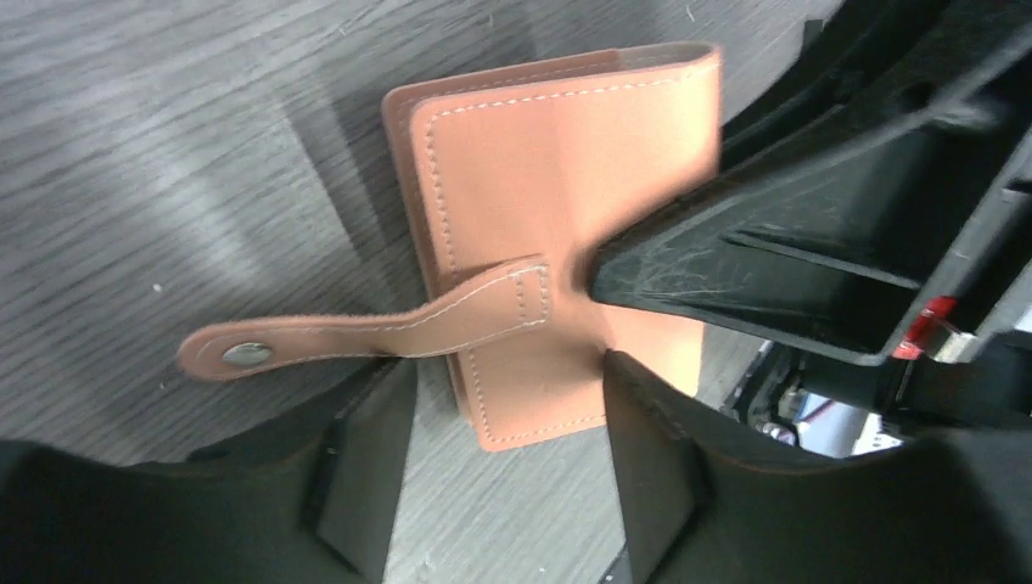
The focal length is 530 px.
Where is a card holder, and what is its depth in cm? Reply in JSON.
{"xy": [547, 149], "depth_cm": 11.1}
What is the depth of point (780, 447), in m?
0.079
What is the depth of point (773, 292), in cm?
14.0
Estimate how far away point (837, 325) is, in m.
0.142
